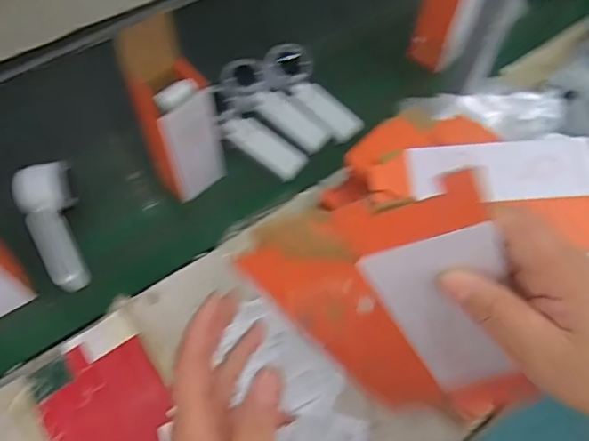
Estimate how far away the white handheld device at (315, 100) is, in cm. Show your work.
Edges: (272, 47), (346, 141)
Real span ≈ 16.7 cm
Span in pixels = √((346 - 272)² + (141 - 47)²) = 120 px
Focal length ≈ 530 px
Depth = focal length × real span / span in pixels = 530 × 16.7 / 120 = 73.8 cm
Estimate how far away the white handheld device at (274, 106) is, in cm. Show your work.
Edges: (226, 65), (312, 154)
Real span ≈ 17.4 cm
Span in pixels = √((312 - 226)² + (154 - 65)²) = 124 px
Depth = focal length × real span / span in pixels = 530 × 17.4 / 124 = 74.4 cm
